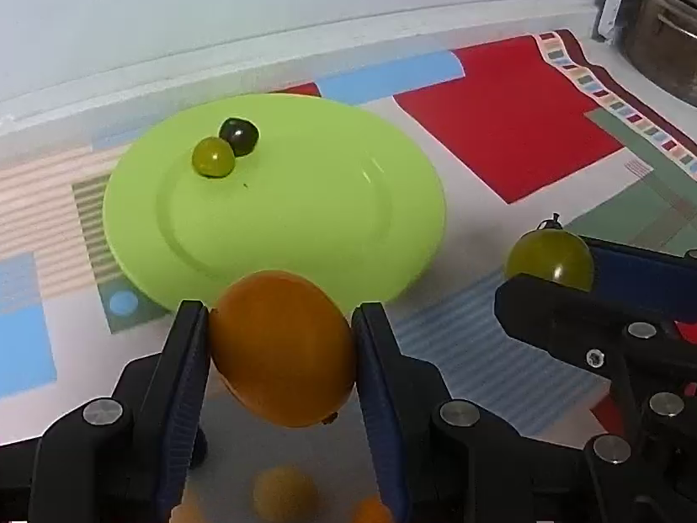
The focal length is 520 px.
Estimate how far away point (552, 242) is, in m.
0.135
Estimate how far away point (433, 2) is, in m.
0.466
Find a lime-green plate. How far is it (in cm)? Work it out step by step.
Pixel: (339, 200)
Edges: (104, 196), (445, 209)
Size in pixels = √((445 - 104)² + (209 - 196)²) = 341 px
Actual size ≈ 22.0 cm
Depth = focal length × actual size / size in pixels = 520 × 22.0 / 341 = 33.5 cm
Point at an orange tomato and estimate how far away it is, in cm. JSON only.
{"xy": [284, 349], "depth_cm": 10.4}
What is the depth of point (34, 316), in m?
0.274
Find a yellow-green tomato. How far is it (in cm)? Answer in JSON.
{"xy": [550, 253], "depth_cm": 13.2}
